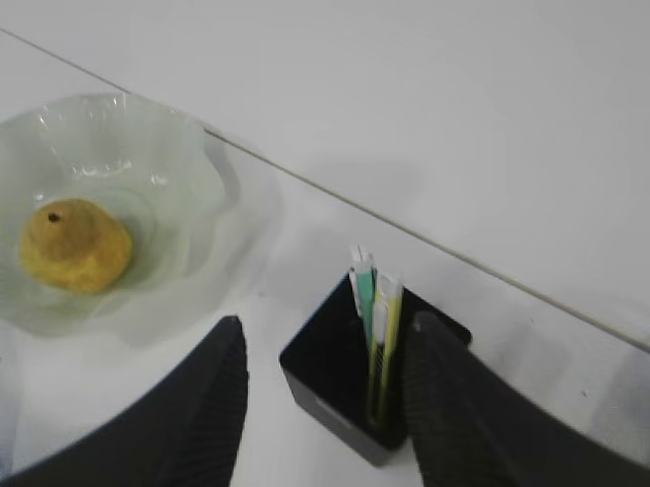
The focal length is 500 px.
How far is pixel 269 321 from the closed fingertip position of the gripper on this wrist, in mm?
260

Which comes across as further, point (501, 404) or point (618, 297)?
point (618, 297)

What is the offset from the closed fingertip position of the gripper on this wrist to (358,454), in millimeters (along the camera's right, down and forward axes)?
(21, 123, 203)

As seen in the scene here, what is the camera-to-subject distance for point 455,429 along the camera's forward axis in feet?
0.27

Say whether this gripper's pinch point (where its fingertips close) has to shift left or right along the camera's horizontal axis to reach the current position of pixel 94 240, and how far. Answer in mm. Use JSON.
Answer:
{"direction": "left", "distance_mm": 160}

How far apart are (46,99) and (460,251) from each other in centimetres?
42.7

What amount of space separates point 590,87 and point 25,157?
20.04 inches

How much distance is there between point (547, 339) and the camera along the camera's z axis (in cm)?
35.6

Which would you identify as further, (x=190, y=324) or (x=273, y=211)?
(x=273, y=211)

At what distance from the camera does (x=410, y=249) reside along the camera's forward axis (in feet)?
1.31

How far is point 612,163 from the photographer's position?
1.409 feet

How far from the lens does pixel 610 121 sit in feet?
1.49

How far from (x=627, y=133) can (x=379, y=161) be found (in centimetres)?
22.1

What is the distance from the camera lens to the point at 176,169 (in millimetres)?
423

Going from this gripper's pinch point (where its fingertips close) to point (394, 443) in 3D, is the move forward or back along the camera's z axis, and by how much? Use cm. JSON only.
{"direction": "forward", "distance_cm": 11.1}

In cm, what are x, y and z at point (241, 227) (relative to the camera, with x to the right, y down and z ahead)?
(-7.2, 0.3, 41.7)

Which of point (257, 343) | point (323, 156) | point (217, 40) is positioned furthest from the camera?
point (217, 40)

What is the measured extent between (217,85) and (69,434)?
0.33m

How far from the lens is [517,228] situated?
1.322 feet

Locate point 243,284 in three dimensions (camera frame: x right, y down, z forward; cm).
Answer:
(-6.6, 4.7, 39.0)

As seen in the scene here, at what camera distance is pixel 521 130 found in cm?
45.4

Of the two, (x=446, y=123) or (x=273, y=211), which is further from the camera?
(x=446, y=123)

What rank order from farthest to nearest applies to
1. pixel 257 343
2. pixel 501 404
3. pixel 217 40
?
pixel 217 40 → pixel 257 343 → pixel 501 404

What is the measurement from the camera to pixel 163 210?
42.3 cm

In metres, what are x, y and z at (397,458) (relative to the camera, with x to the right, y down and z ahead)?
(0.045, 0.150, 0.322)

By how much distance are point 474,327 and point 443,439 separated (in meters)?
0.29

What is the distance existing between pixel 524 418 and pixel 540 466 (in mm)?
13
